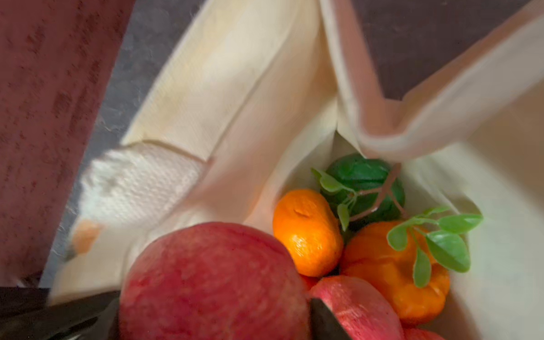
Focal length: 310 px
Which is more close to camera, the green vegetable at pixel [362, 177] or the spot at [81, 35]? the green vegetable at pixel [362, 177]
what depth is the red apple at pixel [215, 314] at 7.5 centimetres
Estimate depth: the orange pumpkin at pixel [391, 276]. 23.0 centimetres
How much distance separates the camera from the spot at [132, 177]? 9.8 centimetres
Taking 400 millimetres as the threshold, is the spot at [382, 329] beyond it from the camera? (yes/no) no
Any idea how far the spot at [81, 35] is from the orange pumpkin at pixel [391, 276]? 54.0 centimetres
